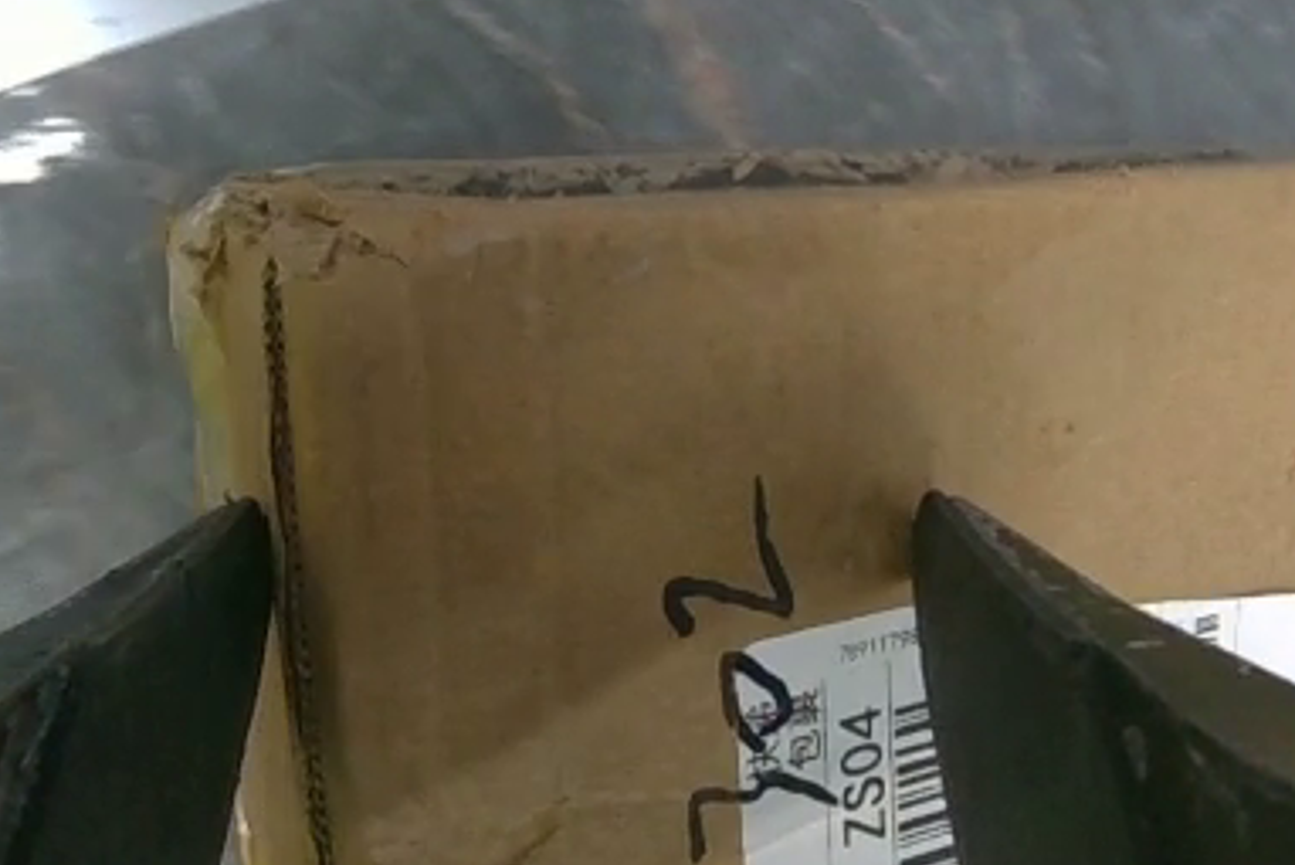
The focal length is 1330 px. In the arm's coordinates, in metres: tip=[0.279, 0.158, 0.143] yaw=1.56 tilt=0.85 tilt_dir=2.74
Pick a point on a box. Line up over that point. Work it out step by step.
Box: at (506, 398)
Spot straight below the gripper: (586, 543)
Offset right in the image ≈ -0.011 m
Offset up in the image ≈ 0.017 m
Image right, in the arm's axes = (cos(yaw), sin(yaw)) = (cos(1.56), sin(1.56)) = (0.011, 1.000)
Image up, in the arm's axes = (-sin(yaw), cos(yaw)) = (-1.000, 0.011)
Move = offset right × image right + offset up × image up = -0.011 × (0.011, 1.000) + 0.017 × (-1.000, 0.011) = (-0.017, -0.011) m
Target = tip + move = (0.279, 0.158) + (-0.017, -0.011) = (0.262, 0.147) m
Length of the move = √((-0.017)² + (-0.011)²) = 0.02025 m
Lined up before the move (within 0.02 m)? 0.02025 ≥ 0.02, so no
